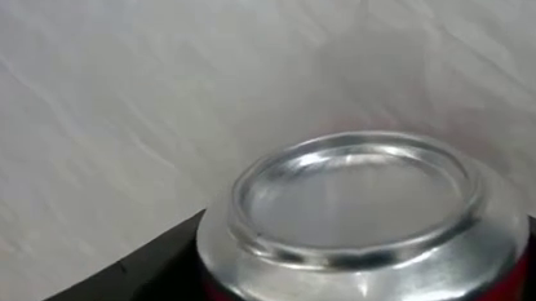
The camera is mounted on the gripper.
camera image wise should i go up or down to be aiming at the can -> up
